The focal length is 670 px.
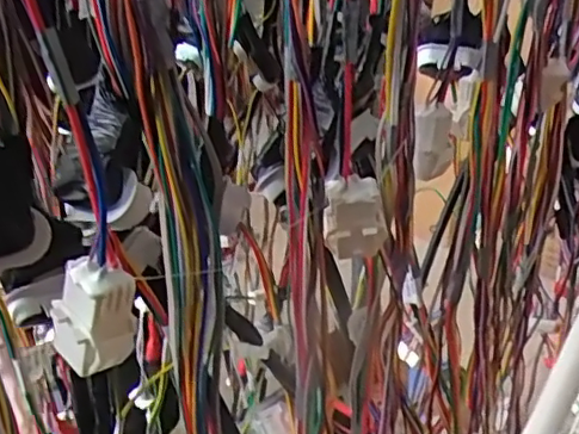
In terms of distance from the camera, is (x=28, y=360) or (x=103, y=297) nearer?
(x=103, y=297)

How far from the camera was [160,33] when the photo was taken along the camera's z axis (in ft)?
0.60

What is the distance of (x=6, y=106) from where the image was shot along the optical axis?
25.9 cm

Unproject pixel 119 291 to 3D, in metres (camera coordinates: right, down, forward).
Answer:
(-0.050, 0.022, 0.197)

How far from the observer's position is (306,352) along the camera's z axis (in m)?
0.28

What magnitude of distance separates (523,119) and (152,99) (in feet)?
0.90

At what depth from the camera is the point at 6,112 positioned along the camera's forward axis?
0.852 feet

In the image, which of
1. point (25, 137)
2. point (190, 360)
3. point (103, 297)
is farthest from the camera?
point (25, 137)

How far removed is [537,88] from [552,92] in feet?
0.04

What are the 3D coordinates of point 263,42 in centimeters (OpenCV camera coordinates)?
(-3.0, -20.1, 76.8)

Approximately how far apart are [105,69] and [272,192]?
5.33 inches

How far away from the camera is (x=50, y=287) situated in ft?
1.03

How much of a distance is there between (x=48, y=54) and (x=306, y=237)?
0.12 m

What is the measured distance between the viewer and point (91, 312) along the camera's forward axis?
0.20m

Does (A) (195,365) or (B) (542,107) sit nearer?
(A) (195,365)

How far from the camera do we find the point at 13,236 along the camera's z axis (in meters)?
0.27

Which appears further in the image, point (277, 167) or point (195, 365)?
point (277, 167)

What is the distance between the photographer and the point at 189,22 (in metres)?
0.69

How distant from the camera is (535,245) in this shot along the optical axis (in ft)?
1.53

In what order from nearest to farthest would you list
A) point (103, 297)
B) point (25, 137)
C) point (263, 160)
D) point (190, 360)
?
point (103, 297) → point (190, 360) → point (25, 137) → point (263, 160)

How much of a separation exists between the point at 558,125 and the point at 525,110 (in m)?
0.05

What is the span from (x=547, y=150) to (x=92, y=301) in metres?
0.34

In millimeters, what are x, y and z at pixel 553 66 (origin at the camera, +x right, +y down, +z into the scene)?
(154, -88, 385)
